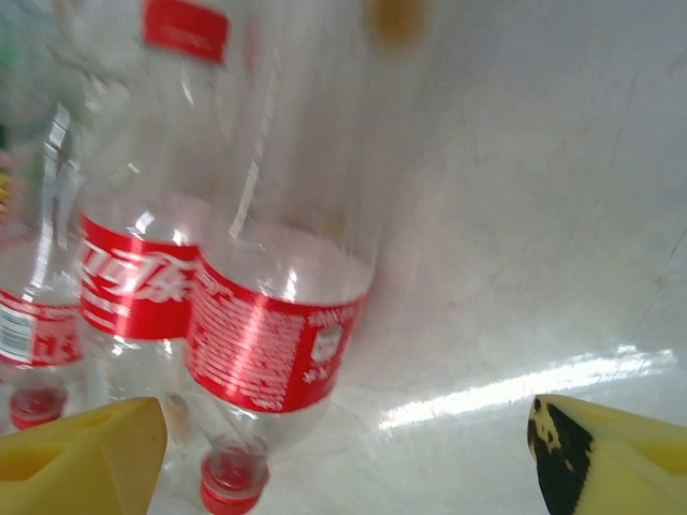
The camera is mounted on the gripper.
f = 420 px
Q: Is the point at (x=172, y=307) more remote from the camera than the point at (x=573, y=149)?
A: Yes
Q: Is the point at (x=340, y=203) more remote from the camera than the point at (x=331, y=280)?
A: Yes
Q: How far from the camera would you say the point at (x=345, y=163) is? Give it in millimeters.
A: 169 millimeters
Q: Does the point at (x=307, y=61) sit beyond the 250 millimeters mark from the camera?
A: No
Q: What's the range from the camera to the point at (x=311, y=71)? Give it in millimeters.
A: 168 millimeters
